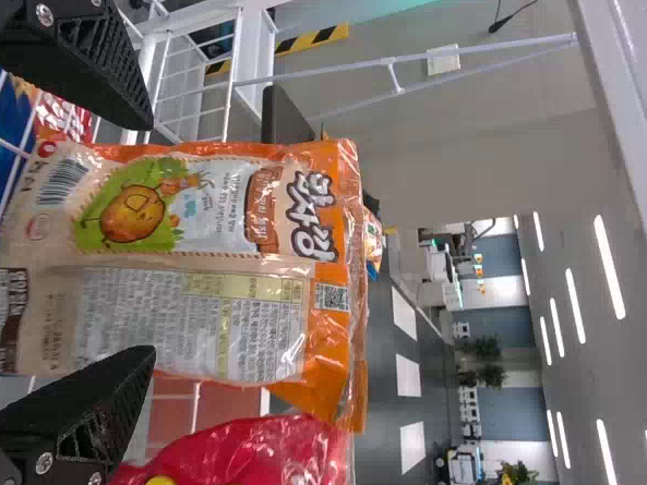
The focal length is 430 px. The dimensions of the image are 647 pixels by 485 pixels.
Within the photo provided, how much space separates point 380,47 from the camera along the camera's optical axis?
174.6 centimetres

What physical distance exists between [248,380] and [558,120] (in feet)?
4.940

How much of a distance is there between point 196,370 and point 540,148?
1.614 m

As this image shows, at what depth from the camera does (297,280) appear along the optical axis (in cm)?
22.2

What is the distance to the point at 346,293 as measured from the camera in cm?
23.3

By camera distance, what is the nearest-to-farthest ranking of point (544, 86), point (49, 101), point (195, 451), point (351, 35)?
point (195, 451)
point (49, 101)
point (544, 86)
point (351, 35)

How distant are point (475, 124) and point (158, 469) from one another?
4.935 ft

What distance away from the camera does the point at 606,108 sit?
23.1 cm

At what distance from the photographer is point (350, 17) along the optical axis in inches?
72.90

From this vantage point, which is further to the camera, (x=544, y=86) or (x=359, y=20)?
(x=359, y=20)

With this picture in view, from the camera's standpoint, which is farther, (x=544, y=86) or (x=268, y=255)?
(x=544, y=86)

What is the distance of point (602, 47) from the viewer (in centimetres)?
23.9

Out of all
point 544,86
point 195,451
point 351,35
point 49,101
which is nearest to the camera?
point 195,451

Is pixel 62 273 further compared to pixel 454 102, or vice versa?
pixel 454 102

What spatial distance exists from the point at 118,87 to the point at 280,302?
0.124 meters

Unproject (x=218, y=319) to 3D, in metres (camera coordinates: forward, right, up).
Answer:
(0.209, -0.051, -0.038)

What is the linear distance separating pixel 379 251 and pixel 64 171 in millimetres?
1295

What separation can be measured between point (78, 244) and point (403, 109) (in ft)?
4.928

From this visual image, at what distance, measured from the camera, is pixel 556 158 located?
5.174 feet

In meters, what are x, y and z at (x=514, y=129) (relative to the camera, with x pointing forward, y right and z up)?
(1.443, 0.647, 0.386)

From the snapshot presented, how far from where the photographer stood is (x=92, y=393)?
12.8 centimetres

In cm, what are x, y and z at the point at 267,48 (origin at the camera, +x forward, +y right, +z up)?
(178.8, -23.3, 81.8)

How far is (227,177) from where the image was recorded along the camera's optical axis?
0.796 feet
